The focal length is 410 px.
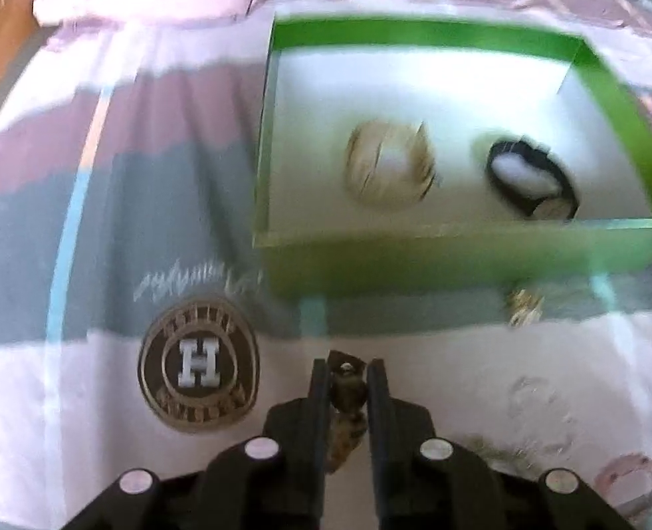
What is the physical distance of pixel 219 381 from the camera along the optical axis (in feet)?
0.73

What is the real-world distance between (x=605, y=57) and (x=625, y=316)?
0.36m

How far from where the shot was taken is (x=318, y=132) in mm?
304

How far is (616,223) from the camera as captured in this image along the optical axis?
18.1 centimetres

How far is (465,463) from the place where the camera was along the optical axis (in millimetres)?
66

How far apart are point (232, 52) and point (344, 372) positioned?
36.4 centimetres

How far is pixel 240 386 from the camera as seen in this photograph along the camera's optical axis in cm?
21.9

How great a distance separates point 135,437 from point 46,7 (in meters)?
0.53

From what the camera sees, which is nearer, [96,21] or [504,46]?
[504,46]

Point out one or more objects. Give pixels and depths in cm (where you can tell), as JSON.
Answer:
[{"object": "green box", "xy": [453, 251], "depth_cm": 19.8}, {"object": "brown bead bracelet", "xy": [347, 417]}]

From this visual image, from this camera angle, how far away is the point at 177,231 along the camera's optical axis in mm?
269

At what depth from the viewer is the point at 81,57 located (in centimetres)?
39.9

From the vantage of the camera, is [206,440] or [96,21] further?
[96,21]

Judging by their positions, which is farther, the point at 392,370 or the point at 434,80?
the point at 434,80

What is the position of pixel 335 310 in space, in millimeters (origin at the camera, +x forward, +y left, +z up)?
(239, -5, -26)

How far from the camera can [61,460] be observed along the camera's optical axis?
7.72 inches

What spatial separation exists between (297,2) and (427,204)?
1.080ft

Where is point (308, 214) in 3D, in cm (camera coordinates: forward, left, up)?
(26.9, 1.2, 3.3)
